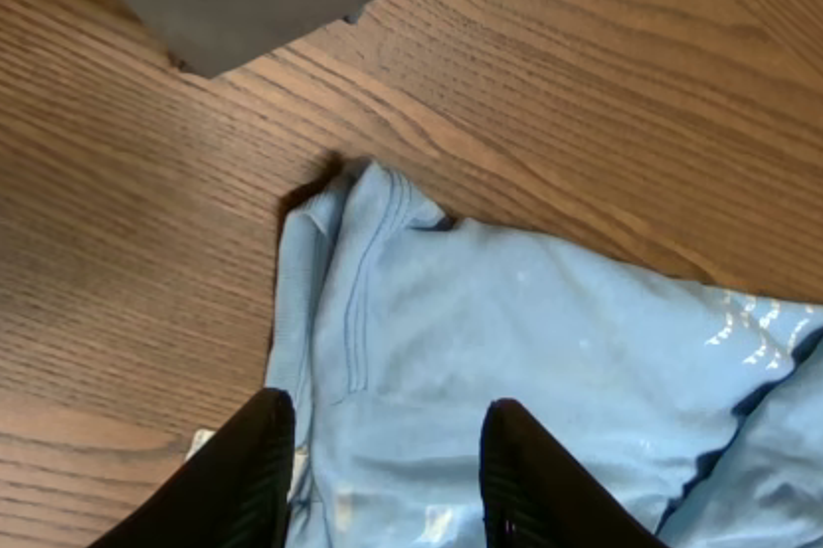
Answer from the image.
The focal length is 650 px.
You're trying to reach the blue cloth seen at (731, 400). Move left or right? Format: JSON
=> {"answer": "right"}
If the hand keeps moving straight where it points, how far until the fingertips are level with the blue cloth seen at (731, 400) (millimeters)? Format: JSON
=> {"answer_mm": 216}
